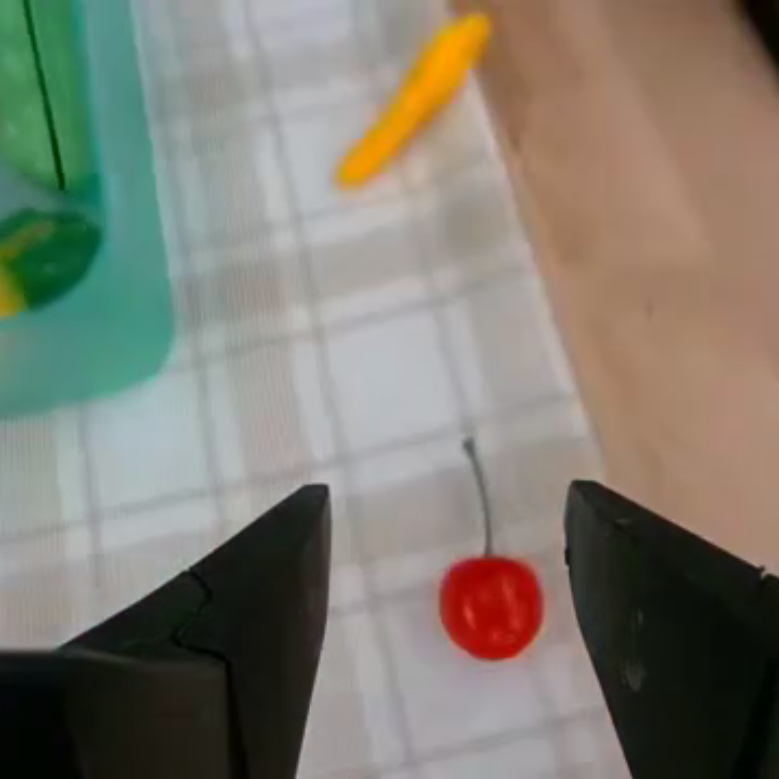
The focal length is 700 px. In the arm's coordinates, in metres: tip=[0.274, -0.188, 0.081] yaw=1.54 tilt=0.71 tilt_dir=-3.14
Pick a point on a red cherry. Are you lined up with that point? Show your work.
Red cherry: at (490, 587)
Spot straight below the gripper: (418, 577)
Offset right in the image ≈ 0.017 m
Offset up in the image ≈ -0.003 m
Image right, in the arm's axes = (cos(yaw), sin(yaw)) = (cos(1.54), sin(1.54)) = (0.031, 1.000)
Image up, in the arm's axes = (-sin(yaw), cos(yaw)) = (-1.000, 0.031)
Move = offset right * image right + offset up * image up = 0.017 * (0.031, 1.000) + (-0.003) * (-1.000, 0.031) = (0.004, 0.017) m
Target = tip + move = (0.274, -0.188) + (0.004, 0.017) = (0.278, -0.171) m
Length of the move = sqrt(0.004^2 + 0.017^2) = 0.017 m
Lined up (within 0.02 m)? 0.017 < 0.02, so yes
